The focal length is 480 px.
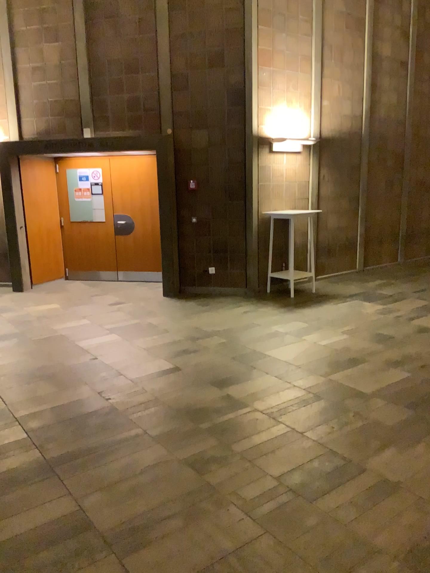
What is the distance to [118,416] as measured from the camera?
10.6ft

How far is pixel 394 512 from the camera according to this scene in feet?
7.36

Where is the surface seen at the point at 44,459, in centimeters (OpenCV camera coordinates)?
(-97, 103, 274)

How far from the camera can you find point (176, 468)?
2633 mm

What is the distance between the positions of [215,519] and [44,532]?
2.54 ft

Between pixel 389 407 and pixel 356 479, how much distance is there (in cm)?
94

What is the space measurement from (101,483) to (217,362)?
1.88 m

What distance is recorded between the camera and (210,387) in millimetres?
3727

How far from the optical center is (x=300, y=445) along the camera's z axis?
9.30 feet

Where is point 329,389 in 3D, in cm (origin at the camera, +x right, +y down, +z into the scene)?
(87, 83, 361)

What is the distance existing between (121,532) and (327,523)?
94cm

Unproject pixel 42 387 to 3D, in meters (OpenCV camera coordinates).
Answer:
(-1.34, 0.84, 3.73)

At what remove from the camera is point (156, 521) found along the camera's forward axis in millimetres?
2219

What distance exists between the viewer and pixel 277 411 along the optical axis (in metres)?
3.28

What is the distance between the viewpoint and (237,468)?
8.61 ft

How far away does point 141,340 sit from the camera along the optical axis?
487 cm
